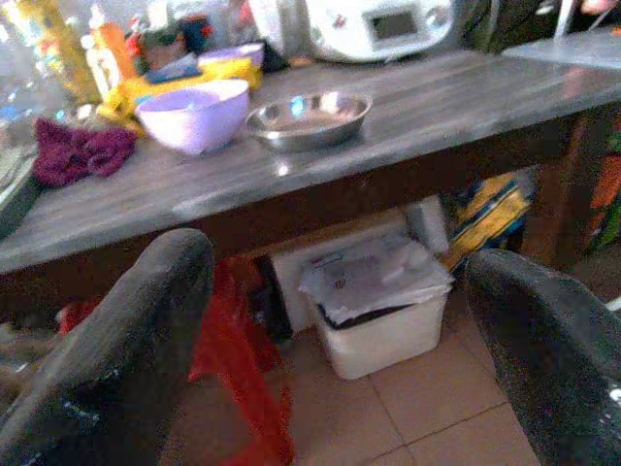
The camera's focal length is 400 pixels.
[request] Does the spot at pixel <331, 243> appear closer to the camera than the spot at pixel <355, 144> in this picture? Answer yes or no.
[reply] no
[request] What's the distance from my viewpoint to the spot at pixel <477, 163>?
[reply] 48.9 cm
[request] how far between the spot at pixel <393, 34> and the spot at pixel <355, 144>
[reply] 43.8 cm
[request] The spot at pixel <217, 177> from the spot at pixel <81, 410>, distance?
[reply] 37.9 cm
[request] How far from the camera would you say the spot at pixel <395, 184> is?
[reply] 47.4 cm
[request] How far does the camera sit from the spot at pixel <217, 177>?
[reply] 41.7 cm
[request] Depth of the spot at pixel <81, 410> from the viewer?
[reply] 5.3 cm
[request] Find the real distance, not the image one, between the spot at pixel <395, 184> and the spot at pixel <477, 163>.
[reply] 11.1 cm
